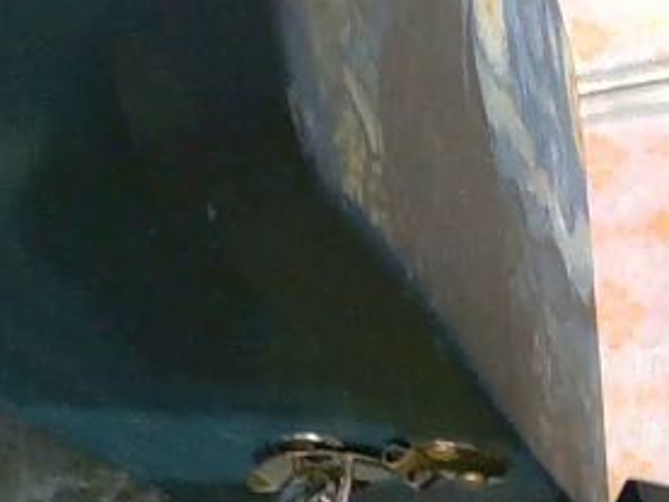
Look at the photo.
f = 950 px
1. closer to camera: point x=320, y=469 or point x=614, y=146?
point x=320, y=469
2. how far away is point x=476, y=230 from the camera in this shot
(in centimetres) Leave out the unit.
11.4
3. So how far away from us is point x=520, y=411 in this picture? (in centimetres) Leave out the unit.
12.7
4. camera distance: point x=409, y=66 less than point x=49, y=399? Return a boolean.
true
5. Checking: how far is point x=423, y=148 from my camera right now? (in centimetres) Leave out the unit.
9.5
